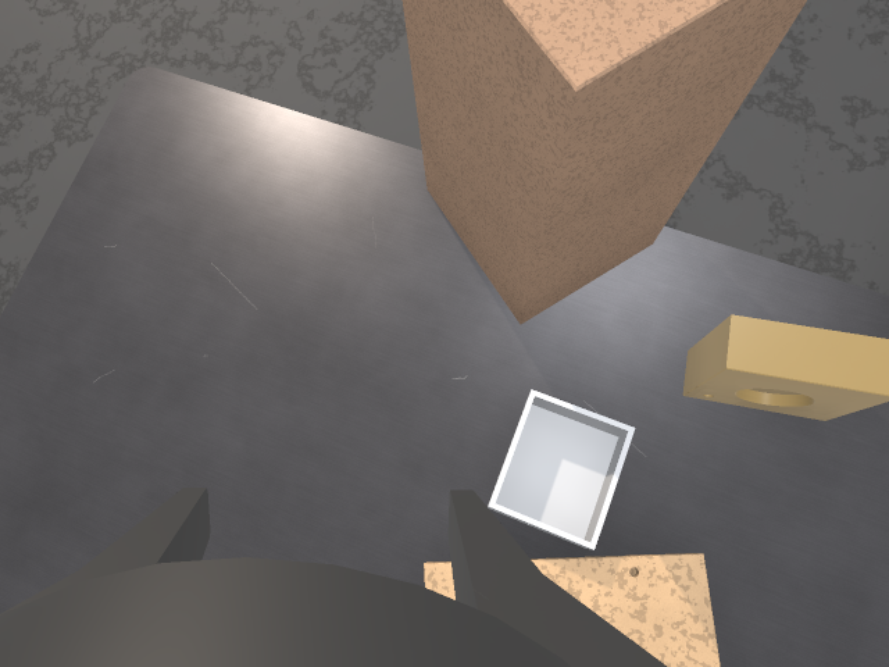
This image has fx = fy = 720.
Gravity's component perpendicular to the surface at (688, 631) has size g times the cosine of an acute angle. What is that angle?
0 degrees

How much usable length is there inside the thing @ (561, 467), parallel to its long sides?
6 centimetres

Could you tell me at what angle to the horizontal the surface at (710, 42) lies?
90 degrees

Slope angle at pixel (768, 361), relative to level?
0 degrees

